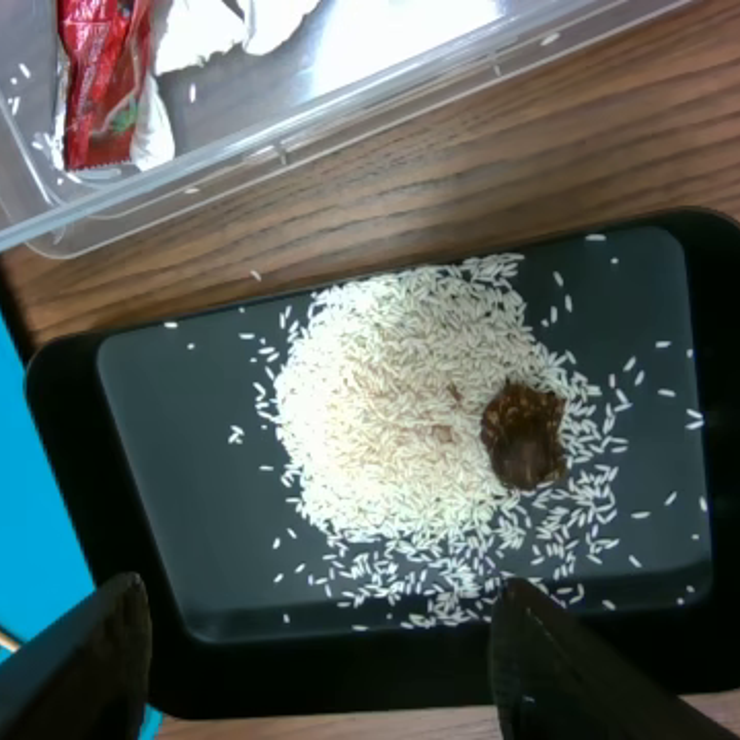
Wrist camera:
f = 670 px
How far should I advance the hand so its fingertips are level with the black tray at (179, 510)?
Moving straight along its axis, the tool tip reaches the level of the black tray at (179, 510) after 18.8 centimetres.
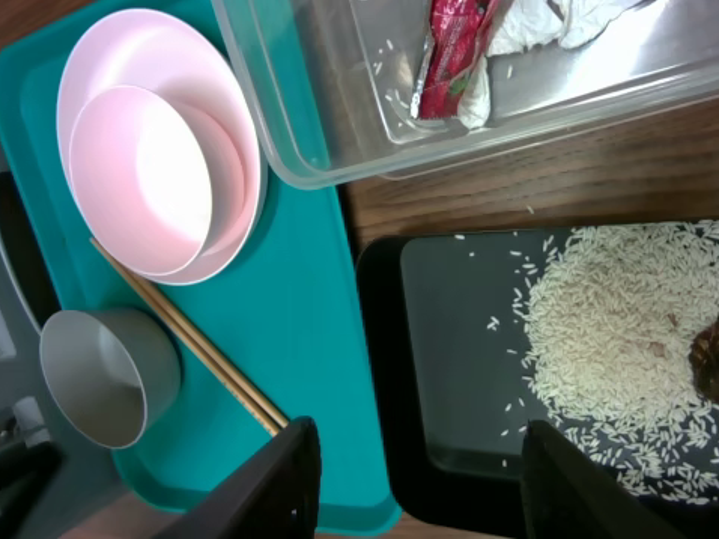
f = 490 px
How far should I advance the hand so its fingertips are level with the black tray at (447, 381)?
Moving straight along its axis, the tool tip reaches the level of the black tray at (447, 381) after 18.8 centimetres.
